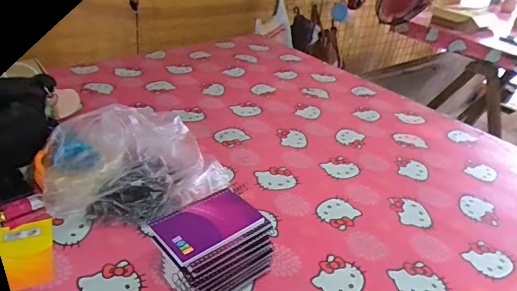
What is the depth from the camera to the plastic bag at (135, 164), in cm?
73.5
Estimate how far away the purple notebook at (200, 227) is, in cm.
53.4
